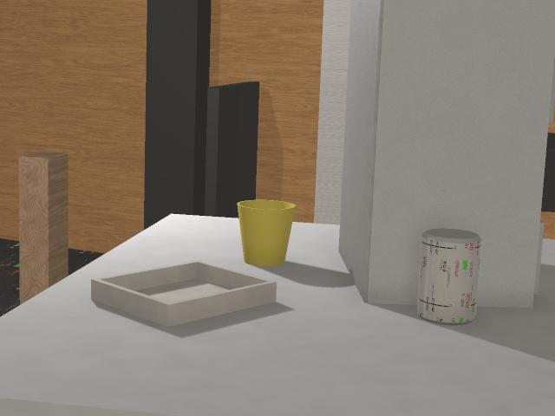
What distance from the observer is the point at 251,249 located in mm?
1443

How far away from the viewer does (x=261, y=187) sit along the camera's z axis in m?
4.501

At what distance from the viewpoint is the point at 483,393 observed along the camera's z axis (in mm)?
934

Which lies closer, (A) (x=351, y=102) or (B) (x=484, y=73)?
(B) (x=484, y=73)

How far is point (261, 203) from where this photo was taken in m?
1.502

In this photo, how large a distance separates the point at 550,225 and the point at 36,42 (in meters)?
2.766

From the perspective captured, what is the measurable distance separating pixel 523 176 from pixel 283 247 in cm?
39.6

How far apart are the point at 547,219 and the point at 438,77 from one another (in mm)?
2929

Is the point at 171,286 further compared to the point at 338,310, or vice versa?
the point at 171,286

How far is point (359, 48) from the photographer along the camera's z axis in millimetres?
1385

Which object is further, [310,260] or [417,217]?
[310,260]

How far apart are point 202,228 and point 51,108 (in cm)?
342.4

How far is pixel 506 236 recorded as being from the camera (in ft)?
4.084

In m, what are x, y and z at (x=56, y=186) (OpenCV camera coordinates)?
(-0.800, -0.077, 3.398)

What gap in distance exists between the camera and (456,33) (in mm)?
1197

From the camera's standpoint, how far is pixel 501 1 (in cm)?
119.3

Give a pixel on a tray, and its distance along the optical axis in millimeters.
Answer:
[182, 288], 1284 millimeters

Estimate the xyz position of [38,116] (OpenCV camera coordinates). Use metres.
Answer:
(-1.270, -0.486, 4.981)
